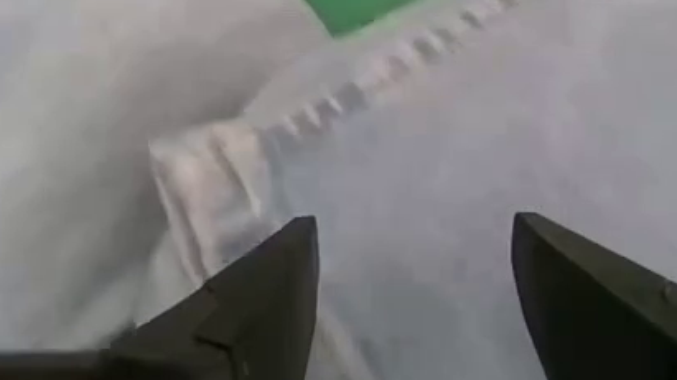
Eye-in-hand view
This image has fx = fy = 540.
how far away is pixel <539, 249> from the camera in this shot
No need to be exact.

90 millimetres

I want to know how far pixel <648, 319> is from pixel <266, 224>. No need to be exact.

89 millimetres

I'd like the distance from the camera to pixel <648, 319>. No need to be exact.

63 millimetres

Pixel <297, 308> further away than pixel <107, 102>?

no

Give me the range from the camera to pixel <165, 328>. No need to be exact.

64 millimetres

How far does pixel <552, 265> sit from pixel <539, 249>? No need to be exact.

5 millimetres

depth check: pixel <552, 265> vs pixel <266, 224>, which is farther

pixel <266, 224>

